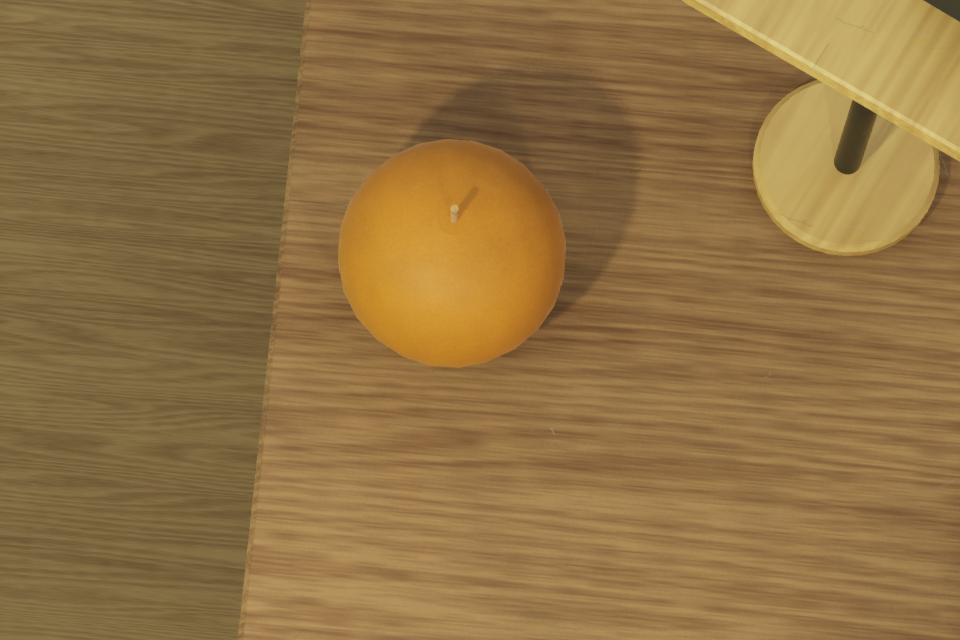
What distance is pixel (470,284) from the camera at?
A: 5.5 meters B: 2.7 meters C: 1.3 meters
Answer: C
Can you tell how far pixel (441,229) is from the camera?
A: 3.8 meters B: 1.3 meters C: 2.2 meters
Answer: B
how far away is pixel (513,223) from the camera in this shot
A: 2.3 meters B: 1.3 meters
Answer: B
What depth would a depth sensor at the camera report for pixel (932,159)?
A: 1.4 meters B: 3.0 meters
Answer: A
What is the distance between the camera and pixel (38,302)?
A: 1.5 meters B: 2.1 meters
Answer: B
